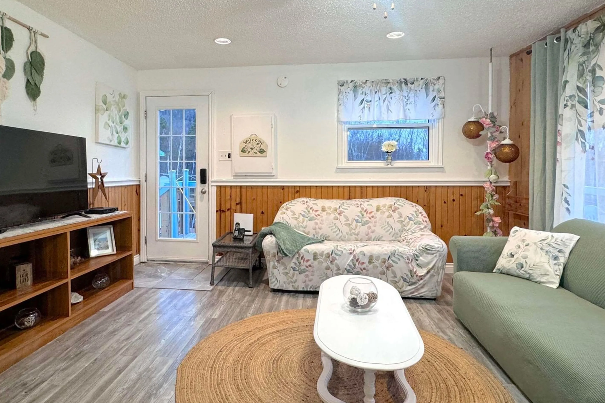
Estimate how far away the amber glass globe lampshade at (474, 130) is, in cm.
347.3
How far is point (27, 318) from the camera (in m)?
2.176
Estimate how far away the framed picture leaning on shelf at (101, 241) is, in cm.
296.3
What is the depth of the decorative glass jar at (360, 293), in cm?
170.7
